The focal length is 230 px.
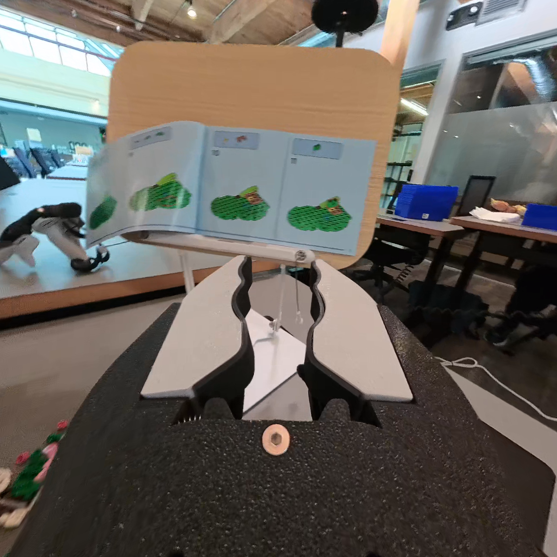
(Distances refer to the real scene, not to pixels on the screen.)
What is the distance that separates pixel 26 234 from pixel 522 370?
2.284 meters

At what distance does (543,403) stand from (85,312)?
77.89 inches

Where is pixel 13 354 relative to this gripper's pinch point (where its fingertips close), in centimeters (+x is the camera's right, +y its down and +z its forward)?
(-35.0, 11.0, 16.5)

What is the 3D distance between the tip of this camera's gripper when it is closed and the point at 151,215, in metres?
0.202

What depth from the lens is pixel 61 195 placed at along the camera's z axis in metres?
1.183

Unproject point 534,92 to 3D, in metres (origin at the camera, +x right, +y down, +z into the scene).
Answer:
(2.732, -1.984, 2.491)

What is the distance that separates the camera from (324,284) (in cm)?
10.4

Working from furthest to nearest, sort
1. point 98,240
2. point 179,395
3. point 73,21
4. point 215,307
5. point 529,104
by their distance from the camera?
point 73,21 > point 529,104 > point 98,240 > point 215,307 > point 179,395

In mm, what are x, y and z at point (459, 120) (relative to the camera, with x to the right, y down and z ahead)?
(2193, -1916, 2829)

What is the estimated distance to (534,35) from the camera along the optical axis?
2265 millimetres

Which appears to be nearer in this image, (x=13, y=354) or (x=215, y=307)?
(x=215, y=307)

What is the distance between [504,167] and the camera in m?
2.608

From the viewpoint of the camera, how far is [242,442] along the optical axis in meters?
0.049

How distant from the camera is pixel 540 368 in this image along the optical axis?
146.6 centimetres

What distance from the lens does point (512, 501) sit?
207mm

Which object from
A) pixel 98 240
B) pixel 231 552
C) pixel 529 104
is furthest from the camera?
pixel 529 104

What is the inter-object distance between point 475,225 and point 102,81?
714.5cm

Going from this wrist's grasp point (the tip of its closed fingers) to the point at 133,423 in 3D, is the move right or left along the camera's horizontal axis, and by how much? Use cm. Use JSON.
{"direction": "left", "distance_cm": 3.5}

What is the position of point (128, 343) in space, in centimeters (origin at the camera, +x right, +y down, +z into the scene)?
(-22.1, 9.6, 34.4)

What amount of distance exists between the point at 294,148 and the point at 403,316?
192.8 centimetres

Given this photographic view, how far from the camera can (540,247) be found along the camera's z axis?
3.438 ft

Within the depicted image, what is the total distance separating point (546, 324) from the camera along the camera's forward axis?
61.36 inches

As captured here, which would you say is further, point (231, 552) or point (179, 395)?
point (179, 395)

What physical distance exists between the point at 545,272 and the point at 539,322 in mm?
547

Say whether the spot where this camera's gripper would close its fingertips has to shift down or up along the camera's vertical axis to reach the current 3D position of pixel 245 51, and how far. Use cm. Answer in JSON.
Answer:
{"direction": "up", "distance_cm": 24.3}

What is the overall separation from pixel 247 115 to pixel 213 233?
13.9 centimetres
